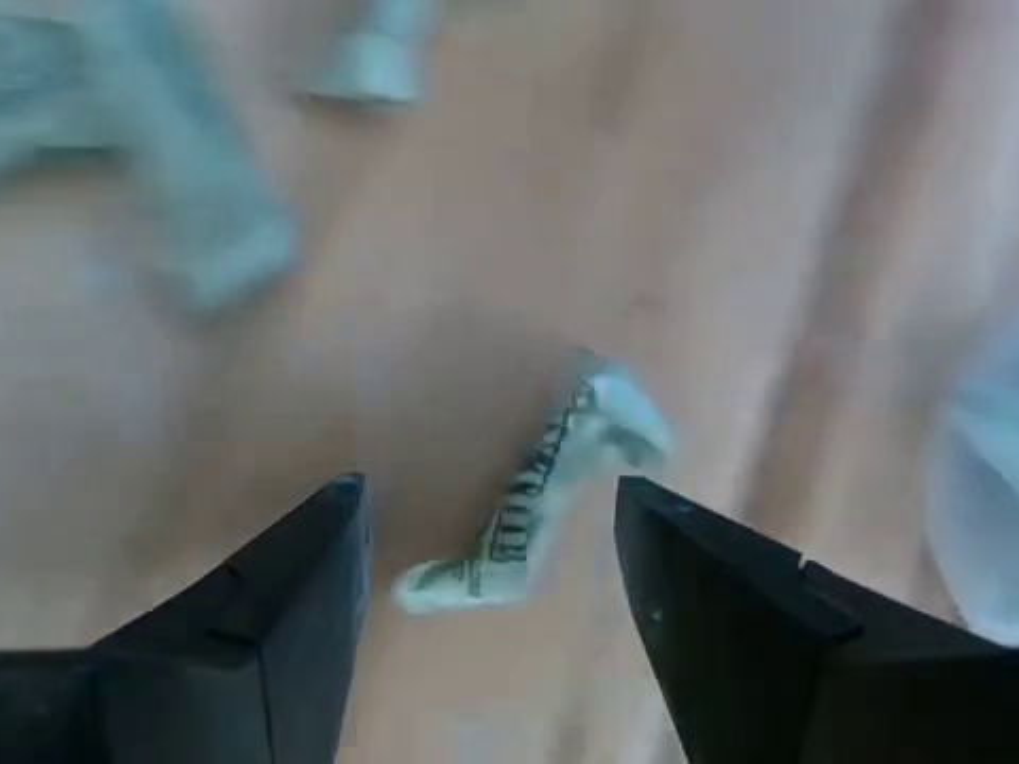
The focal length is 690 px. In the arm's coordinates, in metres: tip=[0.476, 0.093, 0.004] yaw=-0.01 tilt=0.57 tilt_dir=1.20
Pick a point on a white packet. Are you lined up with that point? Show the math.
White packet: pixel (606, 433)
Where the gripper would land: (483, 501)
Error right in the picture ~ 0.023 m
Error up in the picture ~ 0.012 m
Picture right, in the arm's axes = (cos(yaw), sin(yaw)) = (cos(-0.01), sin(-0.01)) = (1.000, -0.010)
Picture up, in the arm's axes = (-sin(yaw), cos(yaw)) = (0.010, 1.000)
Move = error right * picture right + error up * picture up = 0.023 * (1.000, -0.010) + 0.012 * (0.010, 1.000) = (0.023, 0.012) m
Goal = tip + move = (0.476, 0.093) + (0.023, 0.012) = (0.499, 0.105) m
Length of the move = sqrt(0.023**2 + 0.012**2) = 0.026 m
Lined up (within 0.02 m)? 0.026 >= 0.02, so no
